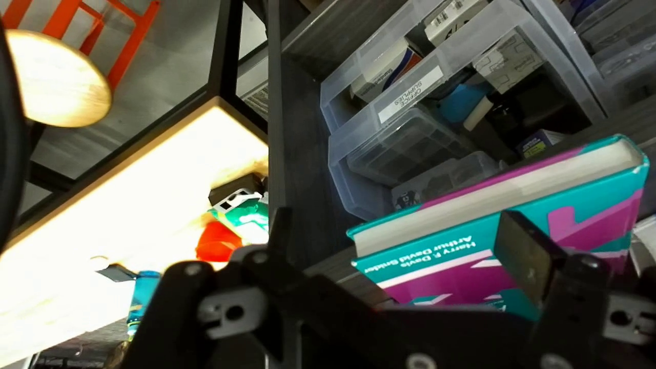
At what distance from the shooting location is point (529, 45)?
402 mm

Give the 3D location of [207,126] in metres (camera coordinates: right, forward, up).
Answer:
(-0.269, 0.836, 0.128)

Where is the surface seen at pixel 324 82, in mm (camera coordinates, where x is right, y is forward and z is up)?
(-7, 571, 155)

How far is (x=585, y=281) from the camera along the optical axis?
0.104 metres

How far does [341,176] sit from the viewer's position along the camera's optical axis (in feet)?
1.549

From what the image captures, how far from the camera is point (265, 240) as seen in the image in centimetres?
110.4

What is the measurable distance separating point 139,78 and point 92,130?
495mm

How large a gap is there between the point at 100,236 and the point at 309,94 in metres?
0.971

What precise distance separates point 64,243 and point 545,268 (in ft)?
4.642

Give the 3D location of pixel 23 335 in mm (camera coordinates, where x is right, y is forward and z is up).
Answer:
(-1481, 1830, -738)

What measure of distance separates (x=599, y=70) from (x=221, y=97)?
27.07 inches

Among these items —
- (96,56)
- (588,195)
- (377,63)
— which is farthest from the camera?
(96,56)

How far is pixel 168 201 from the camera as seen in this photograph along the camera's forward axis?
1045 millimetres

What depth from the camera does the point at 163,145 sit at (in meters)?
0.876

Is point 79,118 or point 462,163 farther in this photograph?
point 79,118

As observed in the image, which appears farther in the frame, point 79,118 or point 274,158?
point 79,118

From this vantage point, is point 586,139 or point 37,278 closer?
point 586,139

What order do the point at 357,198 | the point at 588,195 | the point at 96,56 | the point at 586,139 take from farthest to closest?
the point at 96,56, the point at 357,198, the point at 586,139, the point at 588,195

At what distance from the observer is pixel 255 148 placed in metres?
0.888

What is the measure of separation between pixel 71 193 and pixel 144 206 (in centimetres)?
21.6

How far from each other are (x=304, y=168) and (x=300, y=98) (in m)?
0.128

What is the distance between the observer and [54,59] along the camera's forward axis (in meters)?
1.016

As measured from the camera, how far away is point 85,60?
1.034 meters
